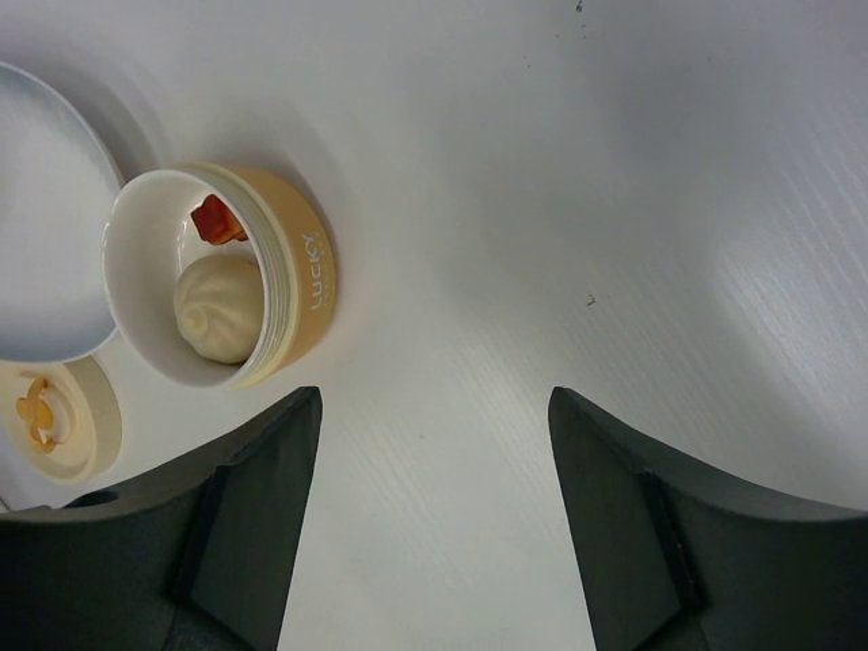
Q: How far should I advance the hand so its fingertips are level with the lid near (58, 410) in millimeters? Answer in JSON.
A: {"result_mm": 123}
Q: For the lid near (58, 410), what's the left/right correction for the gripper in millimeters? Answer in JSON. Count right as positive.
A: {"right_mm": -276}
Q: In the left-right direction, how far is the larger white oval dish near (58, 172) from the fingers in millimeters? Answer in JSON. Use signs: + is right.
A: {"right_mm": -244}
Q: How far forward until the jaws are level with the larger white oval dish in millimeters? Answer in JSON.
A: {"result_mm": 217}
